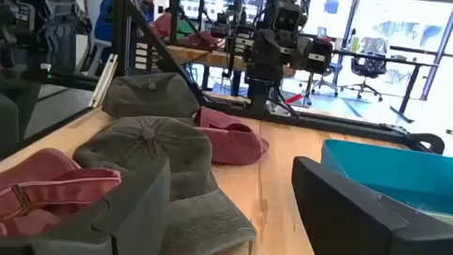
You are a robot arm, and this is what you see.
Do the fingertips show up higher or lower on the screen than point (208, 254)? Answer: higher
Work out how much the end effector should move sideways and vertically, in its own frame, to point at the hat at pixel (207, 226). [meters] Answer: left 0.014 m, down 0.155 m
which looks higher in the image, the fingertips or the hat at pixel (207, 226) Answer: the fingertips
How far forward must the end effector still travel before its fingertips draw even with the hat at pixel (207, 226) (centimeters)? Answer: 16.3 cm
